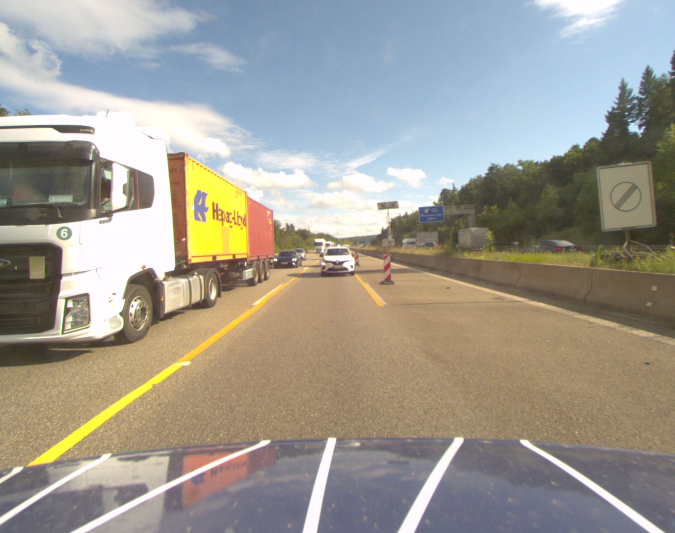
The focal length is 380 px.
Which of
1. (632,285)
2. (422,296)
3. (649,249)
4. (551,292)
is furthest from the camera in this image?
(649,249)

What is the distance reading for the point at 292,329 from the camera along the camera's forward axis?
7749 mm

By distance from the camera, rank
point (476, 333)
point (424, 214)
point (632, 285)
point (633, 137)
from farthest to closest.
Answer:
point (633, 137)
point (424, 214)
point (632, 285)
point (476, 333)

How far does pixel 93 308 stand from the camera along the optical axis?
5.25m

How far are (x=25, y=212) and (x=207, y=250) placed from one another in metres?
4.67

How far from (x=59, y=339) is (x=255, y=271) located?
10627 millimetres

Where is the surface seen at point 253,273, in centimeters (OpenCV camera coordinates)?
(-350, 27, 1545)

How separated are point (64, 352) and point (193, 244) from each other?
420cm

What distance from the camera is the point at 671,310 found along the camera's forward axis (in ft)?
23.0

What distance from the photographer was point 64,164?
17.1ft

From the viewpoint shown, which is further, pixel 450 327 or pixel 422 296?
pixel 422 296

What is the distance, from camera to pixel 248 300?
485 inches

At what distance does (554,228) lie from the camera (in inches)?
2028

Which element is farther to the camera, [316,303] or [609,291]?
[316,303]

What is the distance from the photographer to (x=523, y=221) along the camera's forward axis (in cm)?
5776

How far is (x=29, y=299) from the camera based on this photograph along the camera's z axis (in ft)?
16.5

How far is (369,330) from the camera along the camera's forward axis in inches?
296

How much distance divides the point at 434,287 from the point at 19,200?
12156 mm

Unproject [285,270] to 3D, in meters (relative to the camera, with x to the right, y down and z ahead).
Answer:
(-3.91, 0.24, 27.70)

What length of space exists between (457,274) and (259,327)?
43.3ft

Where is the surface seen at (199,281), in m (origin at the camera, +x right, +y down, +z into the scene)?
(-3.47, 0.37, 9.33)

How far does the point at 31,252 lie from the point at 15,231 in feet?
1.19

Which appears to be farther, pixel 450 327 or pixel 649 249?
pixel 649 249
